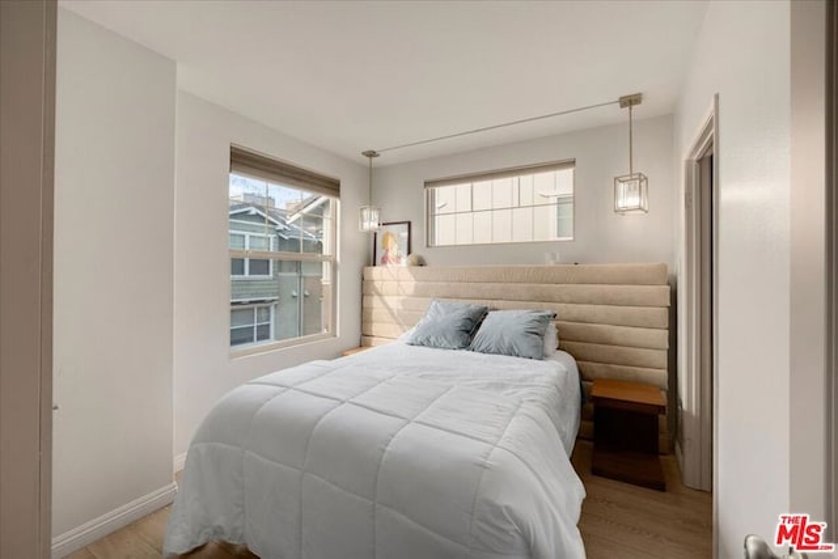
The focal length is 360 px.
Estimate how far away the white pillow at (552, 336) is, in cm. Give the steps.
Opposite edges: (551, 321), (551, 355)
Real span ~ 26.5 cm
Apparent span = 355 - 321 = 34 px
Depth = focal length * real span / apparent span = 360 * 26.5 / 34 = 280.6 cm
